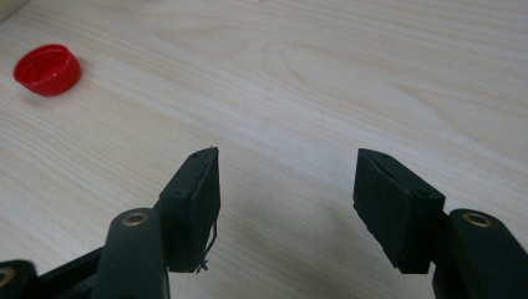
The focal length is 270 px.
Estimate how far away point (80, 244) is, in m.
0.12
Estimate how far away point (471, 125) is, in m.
0.13
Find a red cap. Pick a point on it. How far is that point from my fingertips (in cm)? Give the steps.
Where the fingertips would meet: pixel (284, 165), depth ≈ 11.2 cm
Red cap: pixel (47, 69), depth ≈ 17.1 cm
Forward = object depth − fingertip depth = 17.1 − 11.2 = 5.9 cm
Right of the fingertips ≈ -14.6 cm
Down from the fingertips ≈ -5.7 cm
Distance = √(forward² + right² + down²) = √(5.9² + (-14.6)² + (-5.7)²) = 16.7 cm
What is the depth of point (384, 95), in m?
0.15
